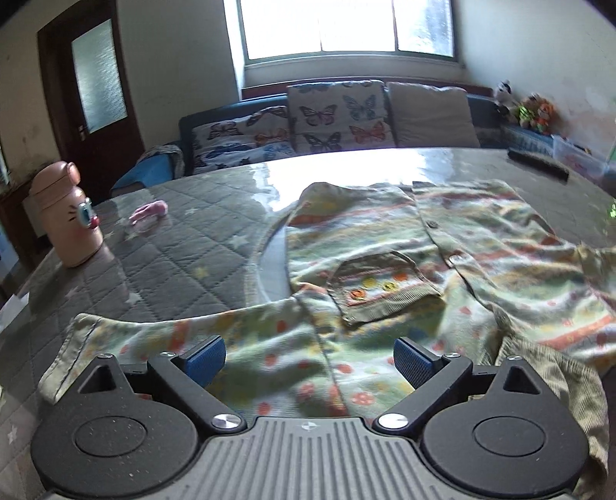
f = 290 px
- the quilted table at pixel (162, 269) depth from viewpoint: 286 millimeters
- nearer to lens (the point at (136, 408) / the point at (232, 163)): The point at (136, 408)
- distance the quilted table at pixel (162, 269) to the point at (136, 408): 261 millimeters
